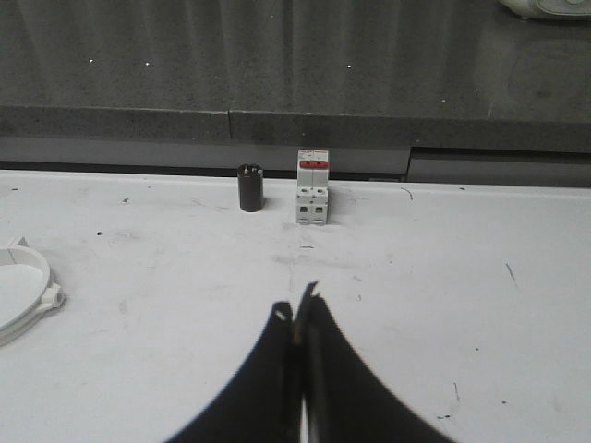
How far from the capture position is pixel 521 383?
1.207ft

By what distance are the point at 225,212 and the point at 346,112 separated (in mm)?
189

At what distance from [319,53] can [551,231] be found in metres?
0.420

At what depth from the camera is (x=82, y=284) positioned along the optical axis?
452mm

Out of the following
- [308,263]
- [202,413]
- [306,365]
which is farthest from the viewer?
[308,263]

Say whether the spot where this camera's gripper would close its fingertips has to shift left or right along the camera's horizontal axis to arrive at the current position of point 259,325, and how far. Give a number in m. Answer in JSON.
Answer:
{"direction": "left", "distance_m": 0.033}

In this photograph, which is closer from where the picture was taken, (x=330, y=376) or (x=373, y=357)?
(x=330, y=376)

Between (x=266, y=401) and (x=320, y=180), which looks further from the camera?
(x=320, y=180)

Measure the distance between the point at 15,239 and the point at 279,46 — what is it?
479 millimetres

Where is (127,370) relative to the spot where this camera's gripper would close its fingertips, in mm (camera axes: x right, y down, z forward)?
(-138, 99, 259)

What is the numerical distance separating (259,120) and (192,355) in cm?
28.7

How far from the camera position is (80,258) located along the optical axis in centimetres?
48.2

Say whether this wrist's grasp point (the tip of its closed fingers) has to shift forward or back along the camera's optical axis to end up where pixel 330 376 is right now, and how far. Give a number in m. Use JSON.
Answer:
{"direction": "back", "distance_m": 0.039}

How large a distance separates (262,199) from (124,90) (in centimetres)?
23.6

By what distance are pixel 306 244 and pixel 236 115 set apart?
0.584 feet

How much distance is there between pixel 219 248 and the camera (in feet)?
1.627

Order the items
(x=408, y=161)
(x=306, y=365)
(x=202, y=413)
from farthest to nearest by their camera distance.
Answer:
(x=408, y=161) > (x=306, y=365) > (x=202, y=413)

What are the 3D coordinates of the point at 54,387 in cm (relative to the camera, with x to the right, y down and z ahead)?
(-18.8, 13.9, 36.3)

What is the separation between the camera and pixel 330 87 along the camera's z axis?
608mm

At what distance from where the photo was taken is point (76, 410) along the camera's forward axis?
34.8cm

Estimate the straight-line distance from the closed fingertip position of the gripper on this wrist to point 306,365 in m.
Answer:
0.026

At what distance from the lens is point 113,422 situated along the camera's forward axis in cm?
34.1

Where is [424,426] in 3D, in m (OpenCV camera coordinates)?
(0.018, 0.030, 0.064)

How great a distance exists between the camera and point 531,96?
581 millimetres

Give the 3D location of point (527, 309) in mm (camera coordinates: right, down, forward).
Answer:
(221, 93, 430)

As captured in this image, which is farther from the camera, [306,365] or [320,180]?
[320,180]

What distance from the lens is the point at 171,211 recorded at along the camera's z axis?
54.7 cm
